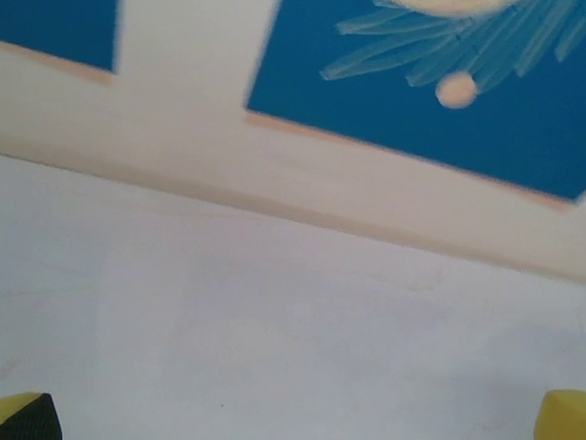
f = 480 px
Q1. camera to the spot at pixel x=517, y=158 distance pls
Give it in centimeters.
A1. Looks like 52.8cm.

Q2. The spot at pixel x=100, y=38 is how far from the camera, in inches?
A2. The spot at pixel x=100, y=38 sits about 16.7in away.

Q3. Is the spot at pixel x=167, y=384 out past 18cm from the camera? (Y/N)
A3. Y.

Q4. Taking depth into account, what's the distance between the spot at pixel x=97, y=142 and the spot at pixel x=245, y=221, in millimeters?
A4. Close to 182mm.

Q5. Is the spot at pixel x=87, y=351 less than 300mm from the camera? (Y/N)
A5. N.

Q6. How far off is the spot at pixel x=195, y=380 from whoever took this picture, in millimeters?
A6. The camera is 417mm from the spot at pixel x=195, y=380.

